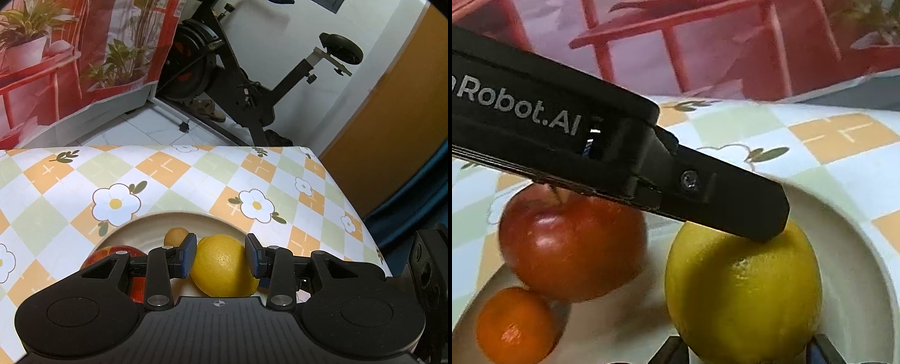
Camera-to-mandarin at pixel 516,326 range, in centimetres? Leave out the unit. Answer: 19.2
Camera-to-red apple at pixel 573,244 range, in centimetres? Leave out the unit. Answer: 19.2
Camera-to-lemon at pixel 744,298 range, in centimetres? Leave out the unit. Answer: 12.5
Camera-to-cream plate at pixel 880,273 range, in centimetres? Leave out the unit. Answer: 15.4
